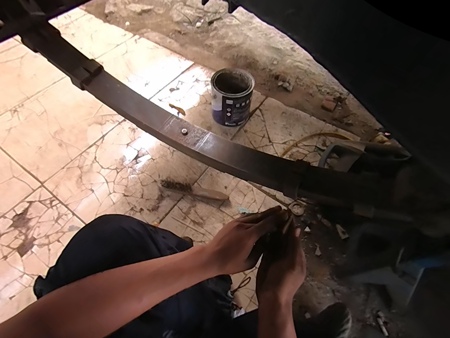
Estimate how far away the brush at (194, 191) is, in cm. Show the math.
Edges: (159, 182), (229, 197)
Real size parallel to the image plane ≈ 23.4 cm
Size in the image = sqrt((229 - 159)^2 + (197 - 182)^2) = 72 px
Focal length ≈ 210 px
Depth = focal length * real size / size in the image = 210 * 23.4 / 72 = 68.2 cm
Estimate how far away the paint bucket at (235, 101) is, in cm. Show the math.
Edges: (232, 68), (232, 127)
Real size parallel to the image plane ≈ 22.4 cm
Size in the image = 127 - 68 = 59 px
Depth = focal length * real size / size in the image = 210 * 22.4 / 59 = 79.7 cm
